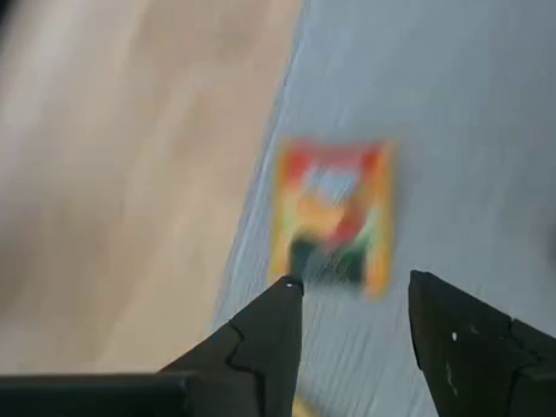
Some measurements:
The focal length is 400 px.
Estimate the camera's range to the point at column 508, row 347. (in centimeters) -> 6 centimeters
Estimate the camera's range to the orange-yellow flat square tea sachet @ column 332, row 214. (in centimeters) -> 21 centimeters
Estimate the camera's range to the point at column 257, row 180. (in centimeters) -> 24 centimeters
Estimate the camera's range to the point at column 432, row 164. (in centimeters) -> 20 centimeters
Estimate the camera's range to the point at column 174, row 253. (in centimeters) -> 26 centimeters
